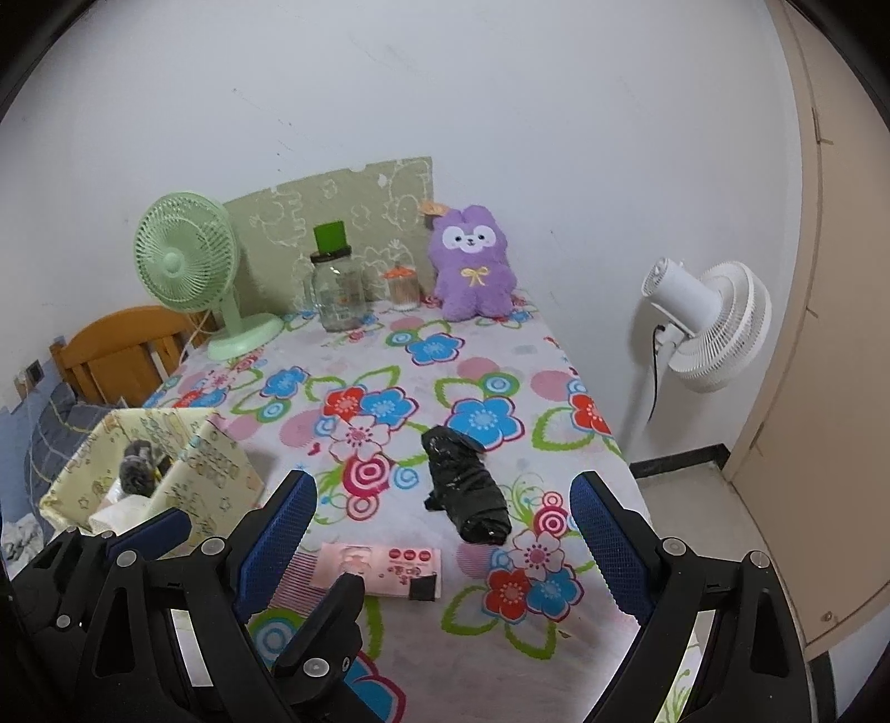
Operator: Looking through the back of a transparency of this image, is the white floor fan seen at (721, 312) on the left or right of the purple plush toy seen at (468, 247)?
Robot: left
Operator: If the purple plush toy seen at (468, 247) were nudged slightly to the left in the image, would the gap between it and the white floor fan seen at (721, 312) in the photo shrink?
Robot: no
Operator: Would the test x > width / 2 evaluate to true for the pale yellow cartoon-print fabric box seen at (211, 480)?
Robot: no
